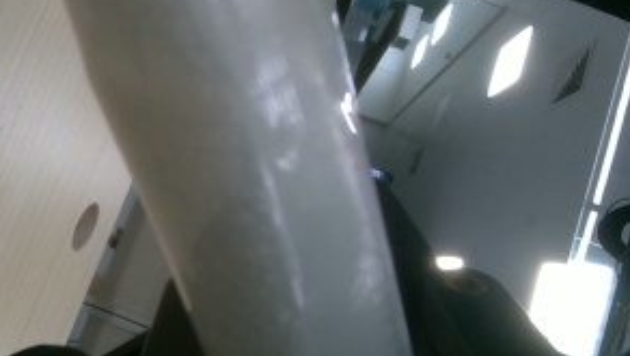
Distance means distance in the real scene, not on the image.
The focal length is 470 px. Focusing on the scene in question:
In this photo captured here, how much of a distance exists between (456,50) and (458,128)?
650 millimetres

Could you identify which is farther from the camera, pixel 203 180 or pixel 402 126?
pixel 402 126

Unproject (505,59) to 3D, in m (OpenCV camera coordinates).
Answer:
(1.553, -0.976, 4.043)

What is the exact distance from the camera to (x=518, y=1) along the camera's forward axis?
398.4cm

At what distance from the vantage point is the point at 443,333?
0.226ft

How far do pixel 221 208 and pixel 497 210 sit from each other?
400.5cm

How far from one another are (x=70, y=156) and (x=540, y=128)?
3832mm

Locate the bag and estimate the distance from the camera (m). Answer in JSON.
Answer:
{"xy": [259, 188], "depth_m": 0.057}

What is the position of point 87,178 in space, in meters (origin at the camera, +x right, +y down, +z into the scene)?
(-0.218, 0.000, 0.428)

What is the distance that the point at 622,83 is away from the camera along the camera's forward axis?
3.321 m

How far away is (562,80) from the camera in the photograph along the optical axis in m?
3.653

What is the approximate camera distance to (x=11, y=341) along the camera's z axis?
0.386 metres

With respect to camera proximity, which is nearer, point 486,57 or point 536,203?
point 536,203

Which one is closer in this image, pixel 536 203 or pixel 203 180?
pixel 203 180

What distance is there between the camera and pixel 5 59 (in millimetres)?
246

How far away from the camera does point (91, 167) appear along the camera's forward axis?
426 millimetres

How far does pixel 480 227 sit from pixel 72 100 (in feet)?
12.661

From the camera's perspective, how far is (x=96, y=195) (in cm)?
46.5
